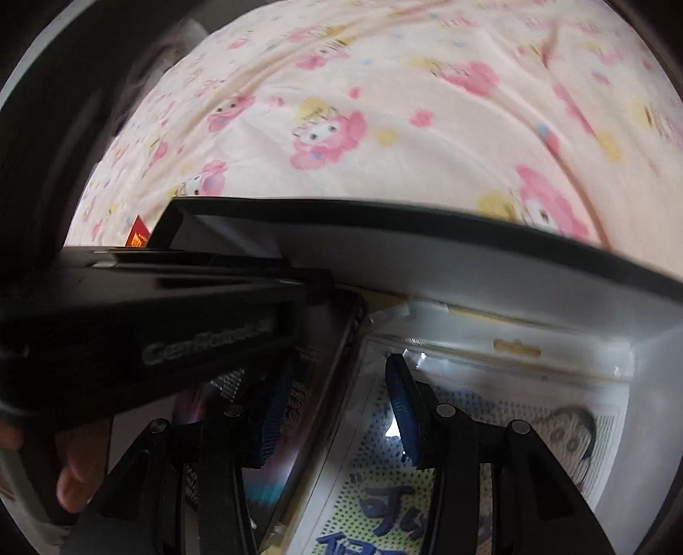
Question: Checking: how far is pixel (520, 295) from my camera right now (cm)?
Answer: 9.2 centimetres.

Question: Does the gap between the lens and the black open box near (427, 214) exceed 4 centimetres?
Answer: Yep.

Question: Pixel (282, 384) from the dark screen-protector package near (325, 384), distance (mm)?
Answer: 36 millimetres.

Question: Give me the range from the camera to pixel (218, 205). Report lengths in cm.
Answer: 11.0 centimetres.

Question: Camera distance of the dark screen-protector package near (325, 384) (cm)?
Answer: 12.6 centimetres.

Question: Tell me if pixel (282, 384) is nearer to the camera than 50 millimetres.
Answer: Nope.

